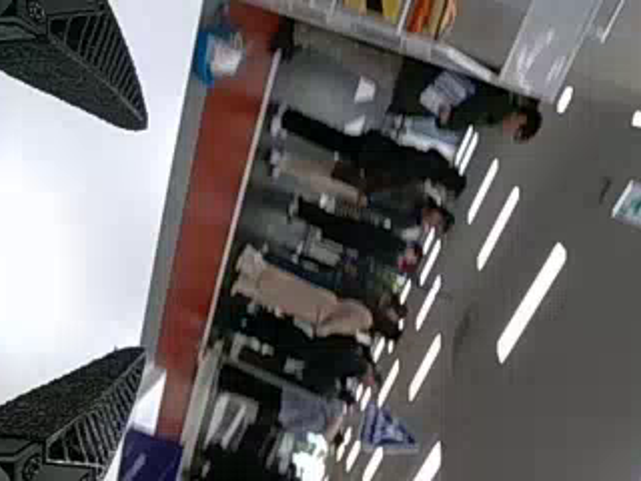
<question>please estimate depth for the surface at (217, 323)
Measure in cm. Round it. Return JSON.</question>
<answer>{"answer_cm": 409}</answer>
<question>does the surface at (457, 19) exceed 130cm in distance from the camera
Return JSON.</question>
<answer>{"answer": true}</answer>
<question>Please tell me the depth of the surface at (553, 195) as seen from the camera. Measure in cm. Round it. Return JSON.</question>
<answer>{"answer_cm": 481}</answer>
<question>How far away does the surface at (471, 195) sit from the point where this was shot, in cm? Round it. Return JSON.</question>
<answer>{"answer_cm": 774}</answer>
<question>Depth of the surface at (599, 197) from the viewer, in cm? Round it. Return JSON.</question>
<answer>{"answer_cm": 373}</answer>
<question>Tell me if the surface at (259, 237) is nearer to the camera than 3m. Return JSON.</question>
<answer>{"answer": false}</answer>
